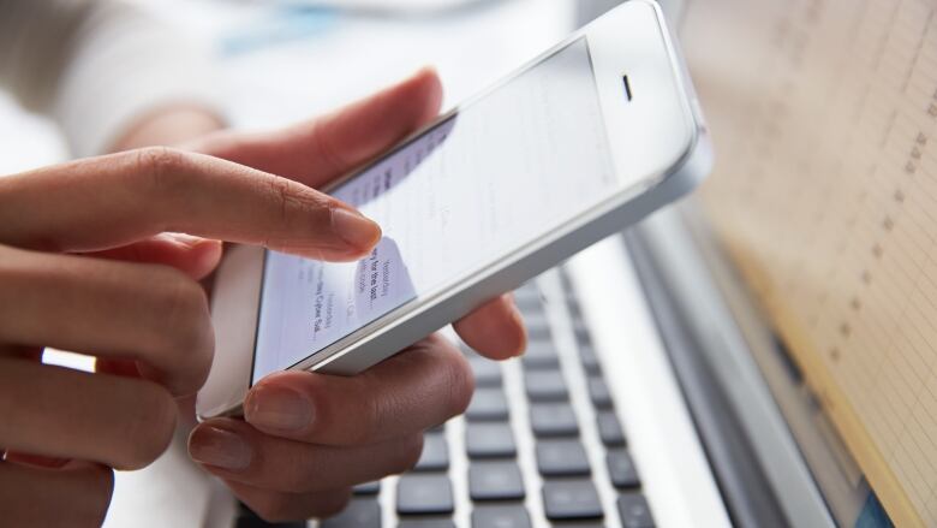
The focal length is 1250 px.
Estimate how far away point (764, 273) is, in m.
0.323
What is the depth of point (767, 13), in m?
0.316
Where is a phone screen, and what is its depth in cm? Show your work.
Pixel: (449, 207)
Edge pixels: (255, 351), (597, 95)
Size in pixels = sqrt((597 - 255)**2 + (351 - 95)**2) = 427 px
True size ~ 9.4 cm
Distance = focal length * true size / size in pixels = 1250 * 9.4 / 427 = 27.5 cm
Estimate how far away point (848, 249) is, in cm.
27.7
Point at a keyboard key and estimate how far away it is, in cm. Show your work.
Pixel: (571, 499)
Edge pixels: (543, 497), (601, 504)
Size in pixels = sqrt((601 - 543)**2 + (504 - 497)**2) = 58 px
True size ~ 1.3 cm
Distance = focal length * true size / size in pixels = 1250 * 1.3 / 58 = 28.0 cm
